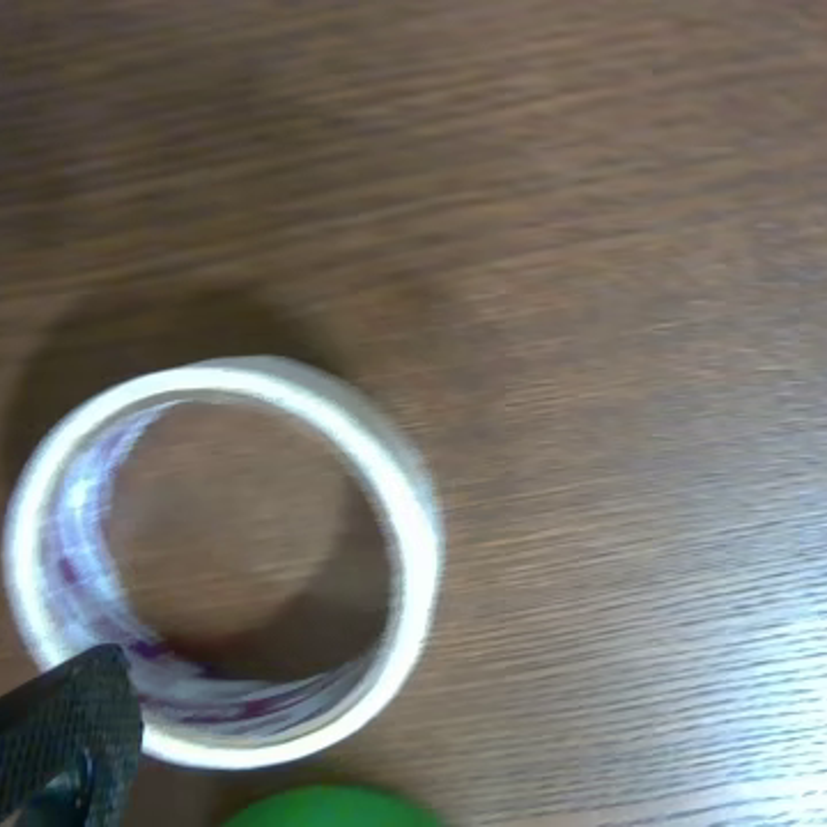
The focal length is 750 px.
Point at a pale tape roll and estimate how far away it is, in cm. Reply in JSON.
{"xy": [221, 724], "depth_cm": 17.6}
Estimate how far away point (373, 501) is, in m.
0.184
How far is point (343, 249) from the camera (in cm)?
17.4
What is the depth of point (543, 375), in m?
0.179
